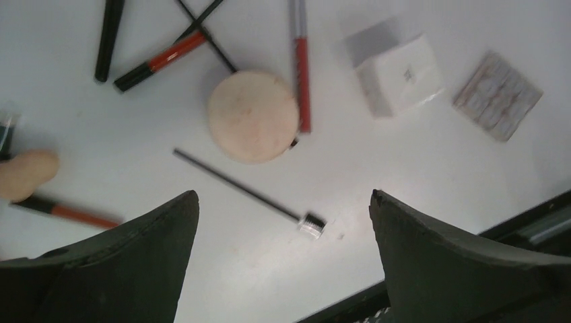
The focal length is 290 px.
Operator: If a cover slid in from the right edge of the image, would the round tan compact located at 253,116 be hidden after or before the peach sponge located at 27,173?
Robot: before
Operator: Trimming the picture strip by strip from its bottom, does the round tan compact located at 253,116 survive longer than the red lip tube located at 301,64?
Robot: no
